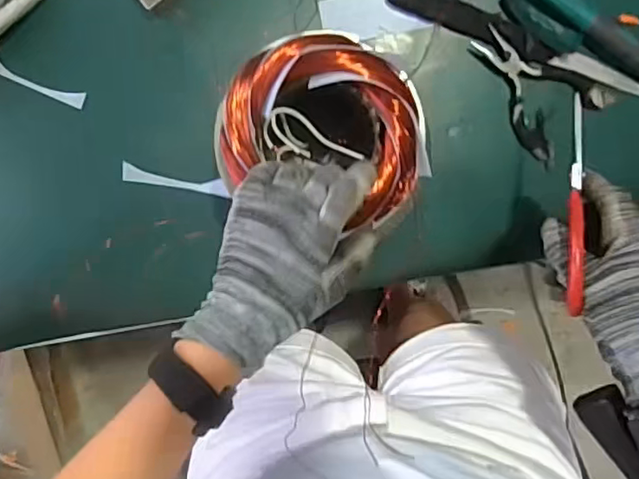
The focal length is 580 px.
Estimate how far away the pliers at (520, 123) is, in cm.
52.7
